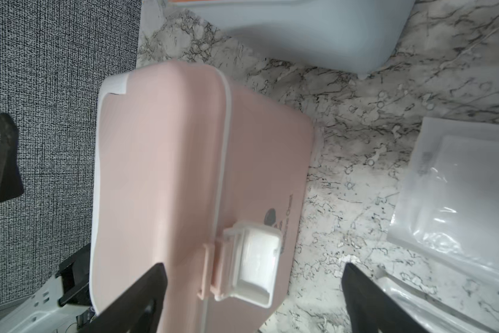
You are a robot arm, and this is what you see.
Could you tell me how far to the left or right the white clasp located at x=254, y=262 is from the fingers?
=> 1 mm left
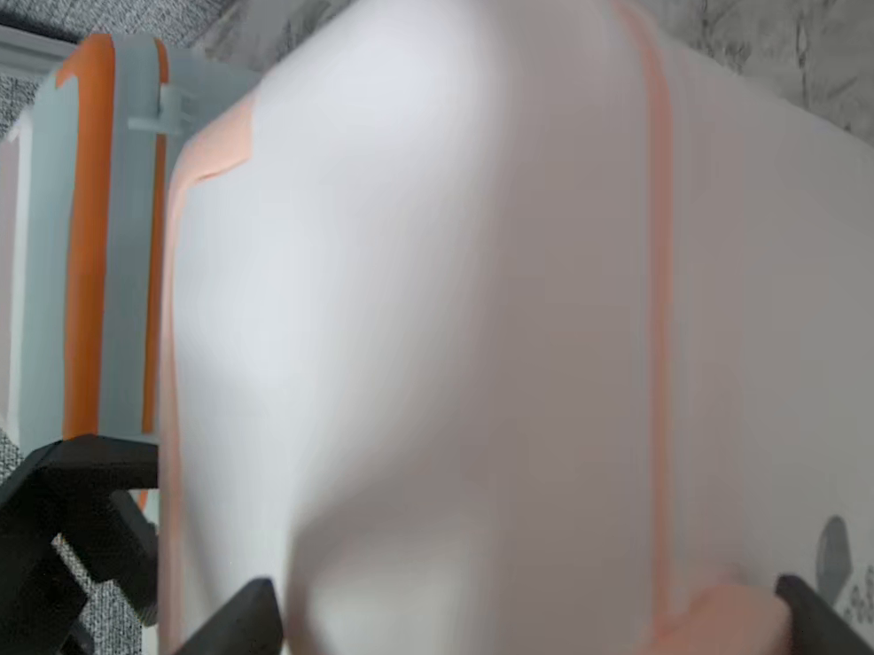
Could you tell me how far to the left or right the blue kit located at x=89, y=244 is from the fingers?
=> 194 mm left
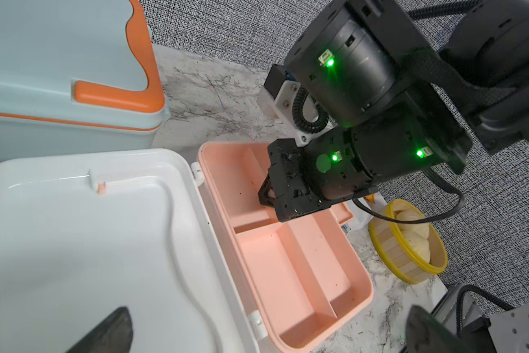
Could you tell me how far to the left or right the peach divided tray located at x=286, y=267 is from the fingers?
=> 27 mm right
